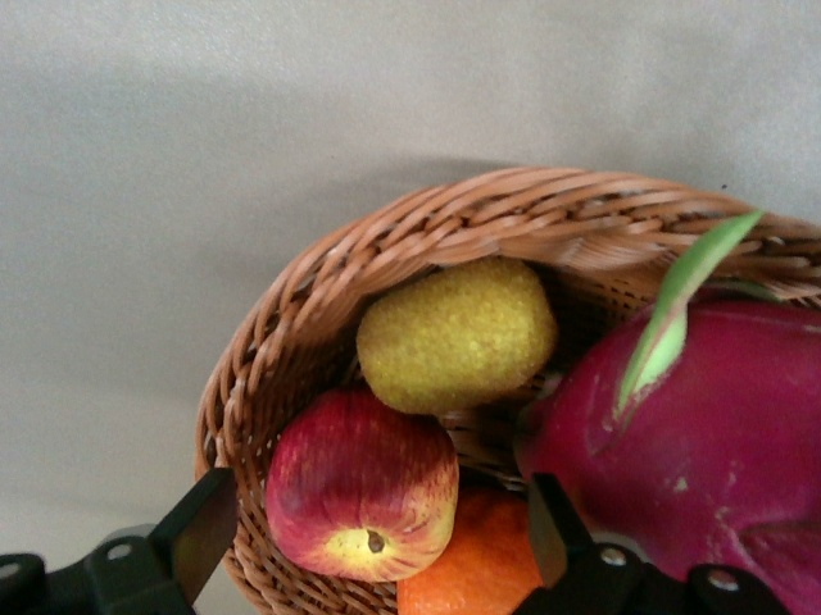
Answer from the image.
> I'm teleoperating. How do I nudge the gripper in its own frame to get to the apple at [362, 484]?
0.7 cm left, then 0.7 cm up, then 0.3 cm back
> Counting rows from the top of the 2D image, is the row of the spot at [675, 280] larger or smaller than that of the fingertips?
Smaller
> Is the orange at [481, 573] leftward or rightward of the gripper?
Right
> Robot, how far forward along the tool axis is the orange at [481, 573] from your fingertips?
1.7 cm
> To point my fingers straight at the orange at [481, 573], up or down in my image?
Down
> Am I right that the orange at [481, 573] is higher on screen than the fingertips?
No
